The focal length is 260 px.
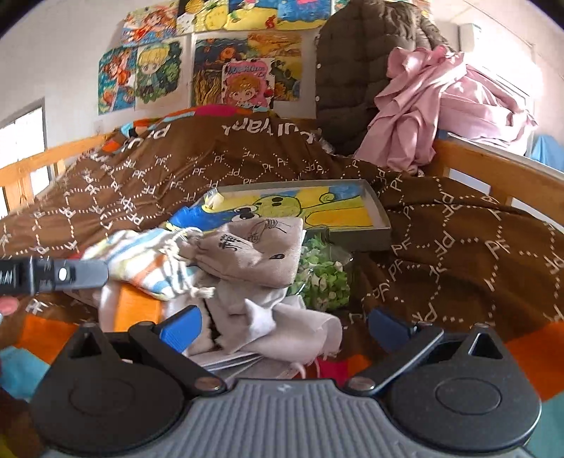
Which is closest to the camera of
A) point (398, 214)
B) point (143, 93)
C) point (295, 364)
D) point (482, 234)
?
point (295, 364)

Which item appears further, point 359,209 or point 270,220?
point 359,209

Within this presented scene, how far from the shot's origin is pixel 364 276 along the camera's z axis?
32.0 centimetres

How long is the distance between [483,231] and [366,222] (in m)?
0.23

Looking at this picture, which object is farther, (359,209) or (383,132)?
(383,132)

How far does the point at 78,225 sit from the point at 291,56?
118.3 centimetres

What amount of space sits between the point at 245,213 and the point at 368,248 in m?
0.28

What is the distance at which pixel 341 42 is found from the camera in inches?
28.64

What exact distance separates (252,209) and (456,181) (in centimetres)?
40.5

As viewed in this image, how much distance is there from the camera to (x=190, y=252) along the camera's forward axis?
0.28 m

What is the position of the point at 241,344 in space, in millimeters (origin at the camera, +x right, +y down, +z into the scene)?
(-37, 83, 206)

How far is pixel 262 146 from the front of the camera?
72.4cm

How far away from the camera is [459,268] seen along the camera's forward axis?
242 millimetres

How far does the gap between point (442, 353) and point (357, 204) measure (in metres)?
0.47

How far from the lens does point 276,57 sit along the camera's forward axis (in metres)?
1.04

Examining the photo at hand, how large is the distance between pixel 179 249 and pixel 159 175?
0.48 metres

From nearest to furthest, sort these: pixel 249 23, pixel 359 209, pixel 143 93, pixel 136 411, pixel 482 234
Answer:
1. pixel 136 411
2. pixel 482 234
3. pixel 359 209
4. pixel 249 23
5. pixel 143 93

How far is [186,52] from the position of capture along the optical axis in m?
0.98

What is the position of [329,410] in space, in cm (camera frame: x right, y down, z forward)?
(0.9, 3.5, 4.7)

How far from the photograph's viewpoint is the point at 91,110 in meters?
1.03

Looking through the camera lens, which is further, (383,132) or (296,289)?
(383,132)

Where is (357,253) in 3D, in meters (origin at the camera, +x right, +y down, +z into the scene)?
(0.104, 0.013, 0.369)

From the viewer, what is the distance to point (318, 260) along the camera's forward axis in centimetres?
31.3
